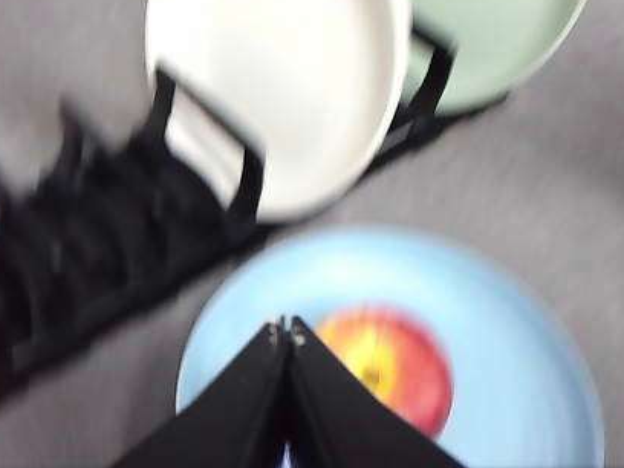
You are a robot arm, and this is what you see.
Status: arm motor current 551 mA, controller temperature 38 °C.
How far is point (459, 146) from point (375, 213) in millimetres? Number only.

91

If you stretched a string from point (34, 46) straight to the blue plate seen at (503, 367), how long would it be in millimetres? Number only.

422

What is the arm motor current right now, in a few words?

551 mA

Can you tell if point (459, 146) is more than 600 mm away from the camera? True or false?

False

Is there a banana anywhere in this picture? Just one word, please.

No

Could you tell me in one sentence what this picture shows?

A dark gripper reaches over a light blue plate holding a red and yellow apple, next to a black rack with a white plate and a pale green plate on a grey surface.

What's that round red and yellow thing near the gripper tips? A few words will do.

An apple

